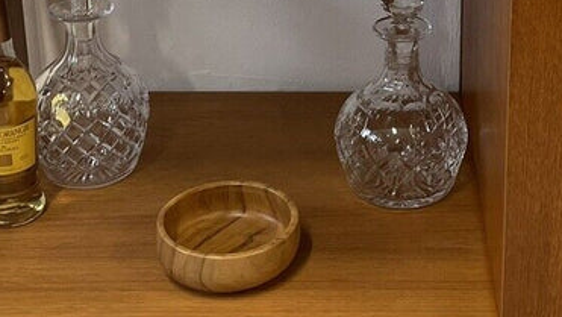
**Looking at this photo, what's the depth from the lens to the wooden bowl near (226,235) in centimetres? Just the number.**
152

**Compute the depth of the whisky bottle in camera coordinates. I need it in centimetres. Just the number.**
153

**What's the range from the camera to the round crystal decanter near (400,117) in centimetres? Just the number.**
157

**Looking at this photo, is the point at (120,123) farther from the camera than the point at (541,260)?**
Yes.

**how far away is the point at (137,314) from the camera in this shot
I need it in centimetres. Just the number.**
143

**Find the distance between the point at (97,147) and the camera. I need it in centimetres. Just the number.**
161

